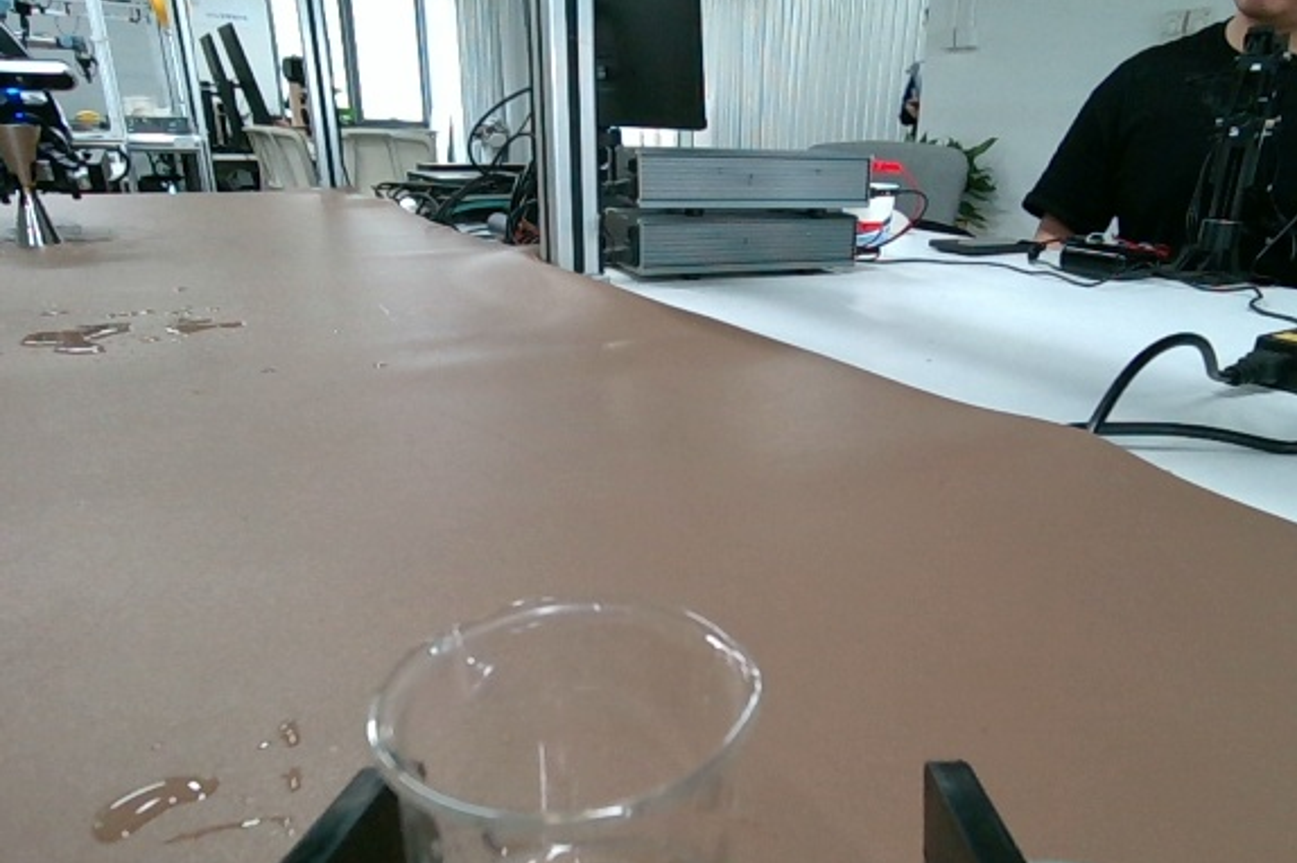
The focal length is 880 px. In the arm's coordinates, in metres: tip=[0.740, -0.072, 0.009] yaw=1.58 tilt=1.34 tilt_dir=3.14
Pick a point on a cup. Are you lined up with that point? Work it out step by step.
Cup: pixel (554, 744)
Spot straight below the gripper: (670, 805)
Offset right in the image: about -0.025 m
Offset up in the image: about 0.019 m
Image right, in the arm's axes = (cos(yaw), sin(yaw)) = (cos(1.58), sin(1.58)) = (-0.009, 1.000)
Image up, in the arm's axes = (-sin(yaw), cos(yaw)) = (-1.000, -0.009)
Move = offset right * image right + offset up * image up = -0.025 * (-0.009, 1.000) + 0.019 * (-1.000, -0.009) = (-0.019, -0.025) m
Goal = tip + move = (0.740, -0.072) + (-0.019, -0.025) = (0.721, -0.097) m
Distance to move = sqrt((-0.019)^2 + (-0.025)^2) = 0.031 m
Lined up (within 0.02 m)? 0.031 >= 0.02, so no
